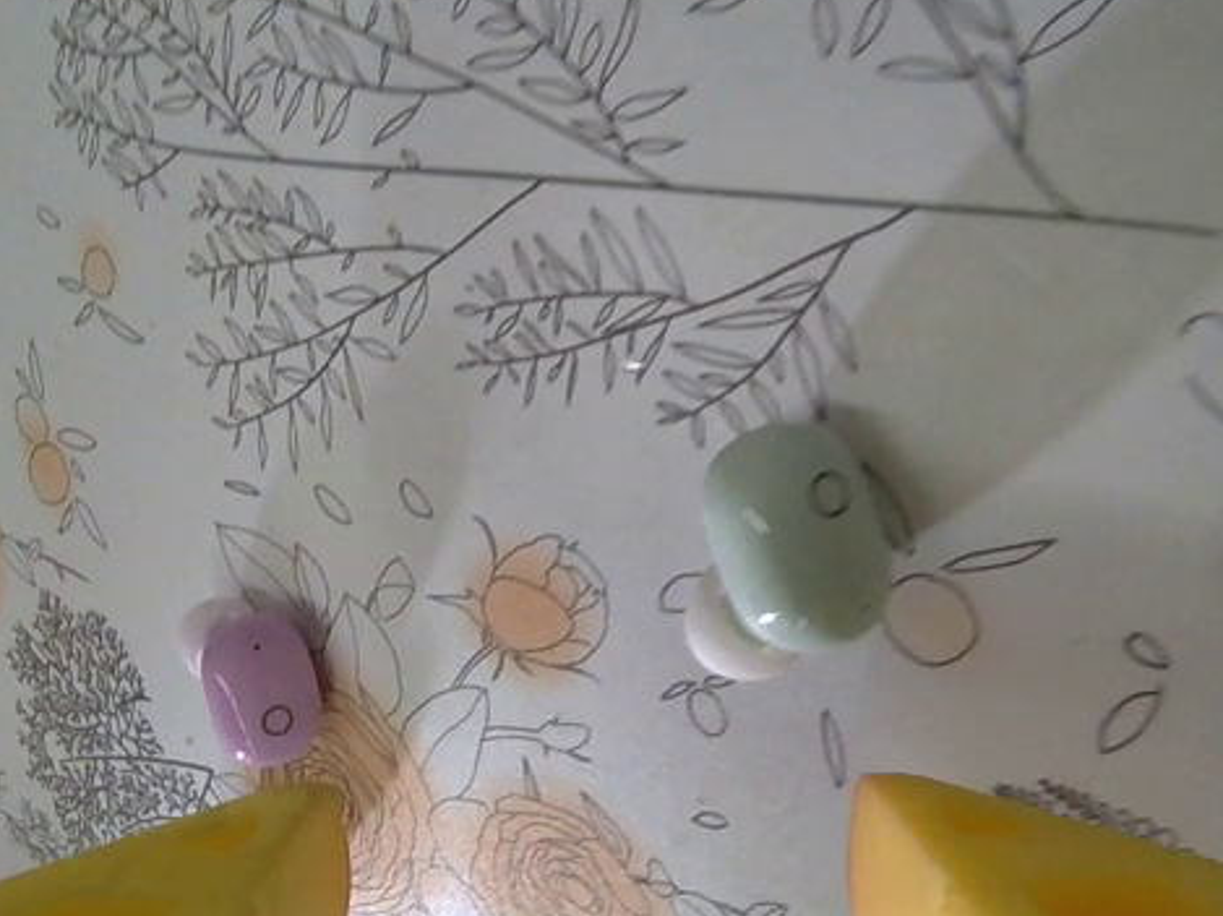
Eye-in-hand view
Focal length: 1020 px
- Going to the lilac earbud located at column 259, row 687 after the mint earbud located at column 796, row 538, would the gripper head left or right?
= left
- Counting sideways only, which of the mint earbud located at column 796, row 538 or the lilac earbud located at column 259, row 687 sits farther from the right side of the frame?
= the lilac earbud
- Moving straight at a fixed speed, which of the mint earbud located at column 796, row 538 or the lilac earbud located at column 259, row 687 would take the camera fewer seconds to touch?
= the mint earbud
